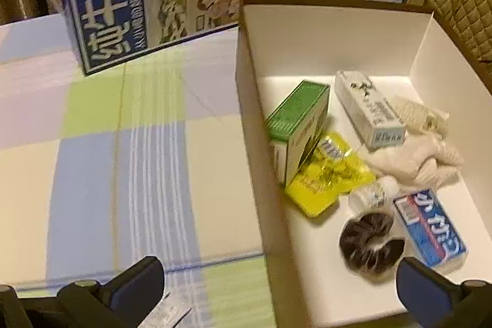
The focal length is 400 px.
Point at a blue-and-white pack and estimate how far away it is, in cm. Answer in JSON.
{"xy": [429, 229], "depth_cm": 34.9}
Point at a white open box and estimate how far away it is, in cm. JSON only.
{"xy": [477, 83], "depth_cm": 38.9}
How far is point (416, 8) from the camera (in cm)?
44.5
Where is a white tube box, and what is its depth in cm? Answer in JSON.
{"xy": [370, 115], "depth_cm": 40.5}
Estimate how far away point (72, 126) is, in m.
0.41
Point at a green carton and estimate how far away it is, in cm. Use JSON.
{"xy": [298, 115], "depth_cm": 35.9}
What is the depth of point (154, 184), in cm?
38.4
